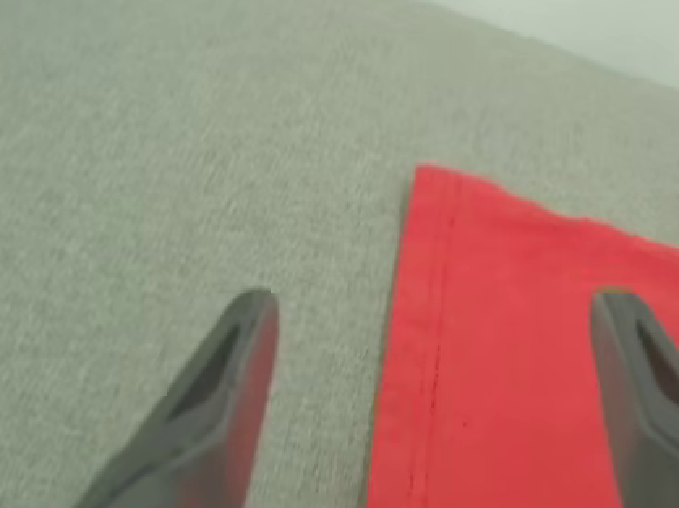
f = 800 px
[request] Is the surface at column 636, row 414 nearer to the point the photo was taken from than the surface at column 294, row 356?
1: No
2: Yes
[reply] 2
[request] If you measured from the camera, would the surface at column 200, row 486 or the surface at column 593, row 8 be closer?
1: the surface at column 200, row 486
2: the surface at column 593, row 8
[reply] 1
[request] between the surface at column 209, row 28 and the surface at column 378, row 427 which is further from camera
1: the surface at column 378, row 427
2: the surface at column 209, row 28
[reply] 2
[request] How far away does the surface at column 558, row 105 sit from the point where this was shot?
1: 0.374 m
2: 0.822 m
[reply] 1
